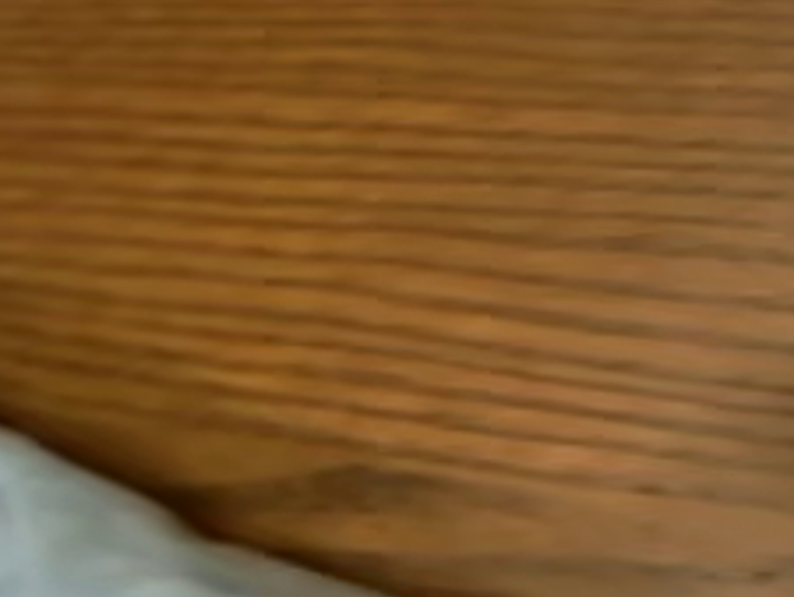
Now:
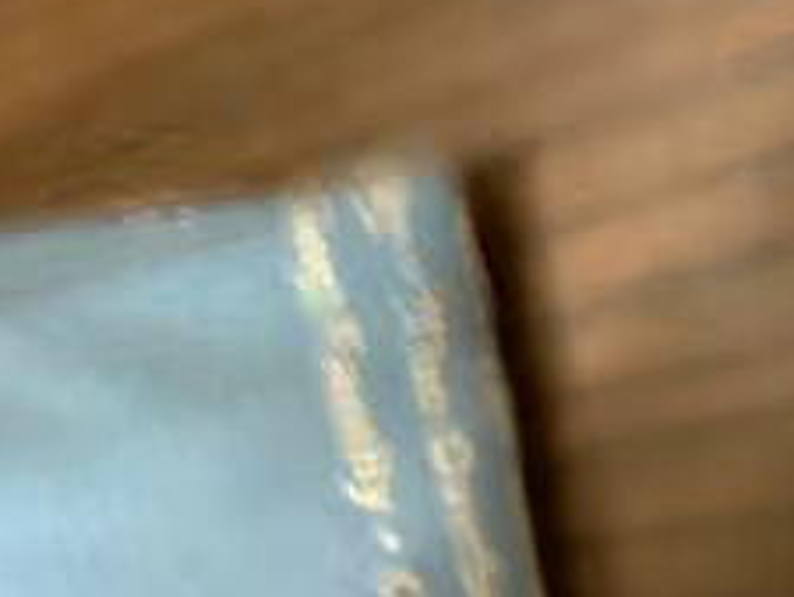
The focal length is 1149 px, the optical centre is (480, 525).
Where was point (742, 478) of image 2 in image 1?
out of view
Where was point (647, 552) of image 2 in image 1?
out of view
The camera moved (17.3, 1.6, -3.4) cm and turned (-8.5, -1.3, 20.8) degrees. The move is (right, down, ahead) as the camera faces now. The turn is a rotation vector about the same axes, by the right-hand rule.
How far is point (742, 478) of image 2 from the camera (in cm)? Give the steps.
In image 1: out of view, so can't triangulate
Estimated depth ≈ 14.1 cm
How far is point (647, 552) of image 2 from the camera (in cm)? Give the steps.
In image 1: out of view, so can't triangulate
Estimated depth ≈ 14.8 cm
